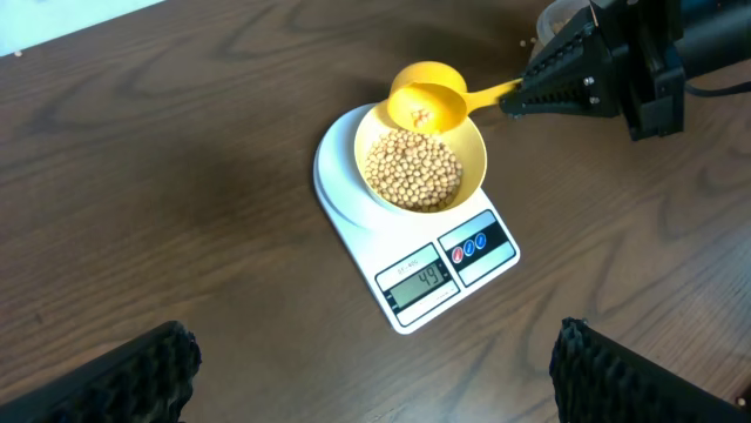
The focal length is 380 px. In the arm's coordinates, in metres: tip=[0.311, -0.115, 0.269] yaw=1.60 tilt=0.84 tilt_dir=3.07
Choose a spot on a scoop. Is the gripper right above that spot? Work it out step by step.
Scoop: at (425, 103)
Where the gripper would land: (342, 359)
Error right in the image: about 0.056 m
Error up in the image: about 0.195 m
Image right, in the arm's axes = (cos(yaw), sin(yaw)) = (cos(1.60), sin(1.60)) = (-0.029, 1.000)
Image up, in the arm's axes = (-sin(yaw), cos(yaw)) = (-1.000, -0.029)
Move = error right * image right + error up * image up = 0.056 * (-0.029, 1.000) + 0.195 * (-1.000, -0.029) = (-0.197, 0.050) m
Target = tip + move = (0.311, -0.115) + (-0.197, 0.050) = (0.114, -0.065) m
Length of the move = sqrt((-0.197)^2 + 0.050^2) = 0.203 m
Lined up (within 0.02 m)? 0.203 >= 0.02, so no
